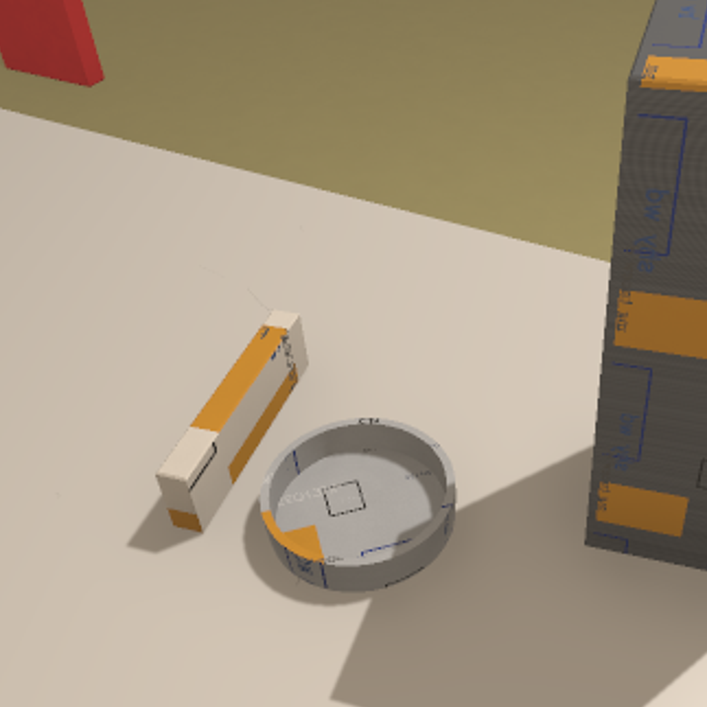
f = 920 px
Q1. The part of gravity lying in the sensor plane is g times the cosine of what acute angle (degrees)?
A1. 39

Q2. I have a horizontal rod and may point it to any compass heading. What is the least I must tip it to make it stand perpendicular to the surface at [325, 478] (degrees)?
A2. 90

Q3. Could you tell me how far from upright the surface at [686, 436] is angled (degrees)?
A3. 0

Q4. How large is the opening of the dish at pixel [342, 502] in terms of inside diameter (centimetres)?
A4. 7

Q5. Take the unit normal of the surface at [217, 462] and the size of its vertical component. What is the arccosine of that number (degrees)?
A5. 90

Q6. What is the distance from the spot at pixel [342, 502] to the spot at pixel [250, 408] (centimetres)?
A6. 5

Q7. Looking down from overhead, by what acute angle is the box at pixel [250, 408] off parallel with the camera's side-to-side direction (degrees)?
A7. 69

